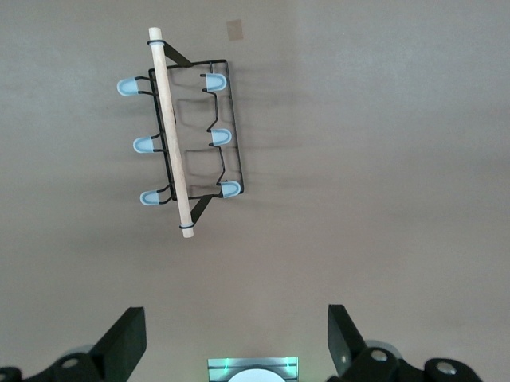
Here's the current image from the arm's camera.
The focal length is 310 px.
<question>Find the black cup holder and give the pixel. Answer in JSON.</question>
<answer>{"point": [187, 131]}</answer>
